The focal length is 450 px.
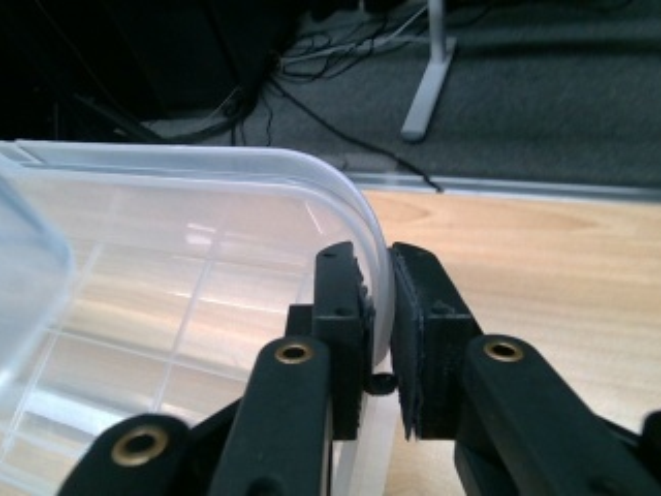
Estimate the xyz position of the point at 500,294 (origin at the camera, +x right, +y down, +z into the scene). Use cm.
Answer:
(9.0, 2.5, 23.6)

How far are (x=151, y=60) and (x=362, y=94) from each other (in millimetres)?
671

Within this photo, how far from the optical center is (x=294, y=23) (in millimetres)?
1858

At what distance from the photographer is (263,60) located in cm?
162.4

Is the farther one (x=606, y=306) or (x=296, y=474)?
(x=606, y=306)

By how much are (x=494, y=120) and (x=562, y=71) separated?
29.6cm

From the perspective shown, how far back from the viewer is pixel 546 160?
1.172 meters

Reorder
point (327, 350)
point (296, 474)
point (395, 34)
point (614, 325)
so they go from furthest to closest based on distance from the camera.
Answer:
point (395, 34) → point (614, 325) → point (327, 350) → point (296, 474)

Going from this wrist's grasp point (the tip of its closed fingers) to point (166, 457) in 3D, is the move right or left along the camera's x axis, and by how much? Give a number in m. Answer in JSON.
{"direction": "left", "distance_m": 0.029}

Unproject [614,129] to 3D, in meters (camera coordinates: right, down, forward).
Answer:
(0.758, -0.317, 1.180)

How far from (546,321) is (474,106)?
1268mm

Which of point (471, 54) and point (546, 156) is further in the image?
point (471, 54)

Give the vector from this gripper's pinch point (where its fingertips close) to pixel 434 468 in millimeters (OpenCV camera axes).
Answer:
(35, 89, 80)

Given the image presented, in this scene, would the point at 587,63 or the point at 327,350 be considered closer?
the point at 327,350

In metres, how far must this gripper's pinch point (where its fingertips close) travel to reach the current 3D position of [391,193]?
0.192

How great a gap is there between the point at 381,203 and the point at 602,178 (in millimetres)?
1038

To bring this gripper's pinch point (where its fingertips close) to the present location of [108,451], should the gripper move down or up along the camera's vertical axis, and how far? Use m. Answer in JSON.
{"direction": "down", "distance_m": 0.017}

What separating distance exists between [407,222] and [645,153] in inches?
44.80

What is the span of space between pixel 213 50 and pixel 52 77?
455 mm

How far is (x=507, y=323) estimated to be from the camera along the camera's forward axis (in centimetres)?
22.5

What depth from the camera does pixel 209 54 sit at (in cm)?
139.3

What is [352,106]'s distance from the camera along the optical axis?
4.902 feet

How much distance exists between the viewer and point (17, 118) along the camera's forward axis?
1294 mm

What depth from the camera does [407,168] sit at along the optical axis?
4.151 ft

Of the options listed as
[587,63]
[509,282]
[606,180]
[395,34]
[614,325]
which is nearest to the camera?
[614,325]

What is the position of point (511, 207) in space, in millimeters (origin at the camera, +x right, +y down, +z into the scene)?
(109, -24, 268)

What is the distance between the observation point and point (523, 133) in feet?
4.087
